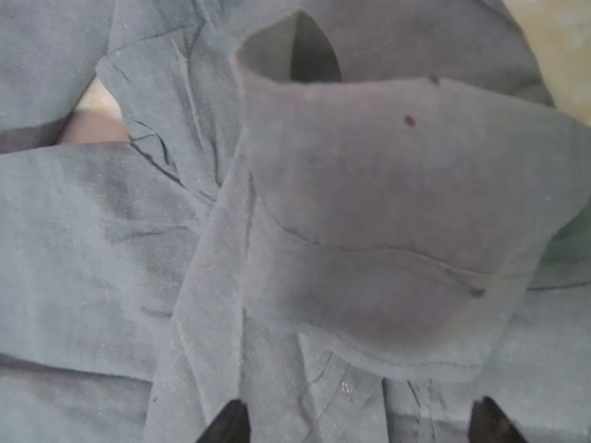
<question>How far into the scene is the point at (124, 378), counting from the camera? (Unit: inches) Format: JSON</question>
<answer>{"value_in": 7.5}</answer>
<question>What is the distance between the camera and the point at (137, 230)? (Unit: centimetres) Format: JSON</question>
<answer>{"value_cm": 18.3}</answer>
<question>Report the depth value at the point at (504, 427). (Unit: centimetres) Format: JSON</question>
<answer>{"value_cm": 7.4}</answer>
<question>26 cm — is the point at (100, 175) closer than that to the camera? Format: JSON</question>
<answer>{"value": true}</answer>
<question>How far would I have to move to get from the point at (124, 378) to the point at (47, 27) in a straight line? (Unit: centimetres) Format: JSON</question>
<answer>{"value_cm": 15.4}</answer>
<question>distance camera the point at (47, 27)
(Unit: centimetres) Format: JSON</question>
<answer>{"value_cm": 19.5}</answer>
